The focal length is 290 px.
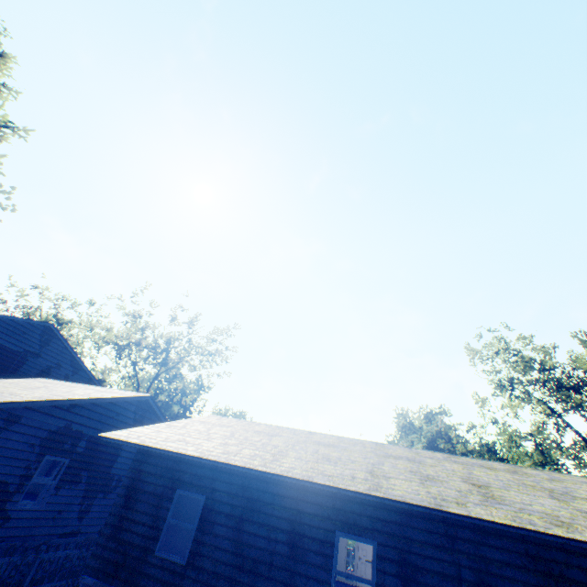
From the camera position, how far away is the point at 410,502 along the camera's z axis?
669cm

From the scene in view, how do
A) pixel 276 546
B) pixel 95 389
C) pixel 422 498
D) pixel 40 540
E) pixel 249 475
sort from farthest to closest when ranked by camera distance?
pixel 95 389
pixel 40 540
pixel 249 475
pixel 276 546
pixel 422 498

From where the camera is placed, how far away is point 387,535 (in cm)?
745

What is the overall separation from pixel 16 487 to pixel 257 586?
861cm

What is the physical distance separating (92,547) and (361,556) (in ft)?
42.5

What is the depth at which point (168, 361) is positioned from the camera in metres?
39.1

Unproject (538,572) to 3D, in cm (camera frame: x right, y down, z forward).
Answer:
(543, 619, 650)

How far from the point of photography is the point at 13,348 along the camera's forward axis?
17.8 metres

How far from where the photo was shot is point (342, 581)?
596 inches

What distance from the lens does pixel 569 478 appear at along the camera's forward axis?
1045 cm

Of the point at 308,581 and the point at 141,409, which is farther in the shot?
the point at 141,409

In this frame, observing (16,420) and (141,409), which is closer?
(16,420)

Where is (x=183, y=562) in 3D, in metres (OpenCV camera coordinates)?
(-3.02, 7.42, 8.09)

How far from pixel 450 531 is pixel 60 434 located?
13.2m

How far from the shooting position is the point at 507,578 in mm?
6559

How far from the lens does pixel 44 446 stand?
34.4 feet

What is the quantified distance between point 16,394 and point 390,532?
12.7 meters

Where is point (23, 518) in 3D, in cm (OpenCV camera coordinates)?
(-912, 761, 991)

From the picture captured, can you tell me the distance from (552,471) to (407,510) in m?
7.79

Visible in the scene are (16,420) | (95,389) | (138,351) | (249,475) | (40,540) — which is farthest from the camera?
(138,351)

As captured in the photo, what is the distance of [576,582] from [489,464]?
203 inches

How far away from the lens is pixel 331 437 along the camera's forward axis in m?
13.0

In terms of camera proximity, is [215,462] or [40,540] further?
[40,540]
